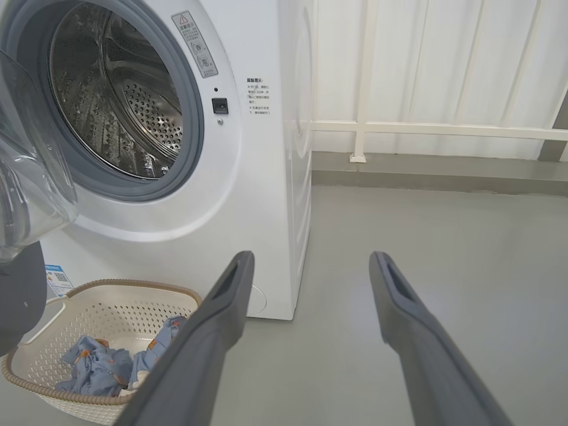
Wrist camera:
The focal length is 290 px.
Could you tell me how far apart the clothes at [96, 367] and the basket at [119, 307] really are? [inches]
~6in

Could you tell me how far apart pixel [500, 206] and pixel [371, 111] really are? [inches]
~24in

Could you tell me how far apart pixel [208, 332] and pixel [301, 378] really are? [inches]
~21in

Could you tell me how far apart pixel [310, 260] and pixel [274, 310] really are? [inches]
~10in

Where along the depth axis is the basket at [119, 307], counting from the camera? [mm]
~604mm

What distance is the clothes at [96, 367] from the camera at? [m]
~0.48m

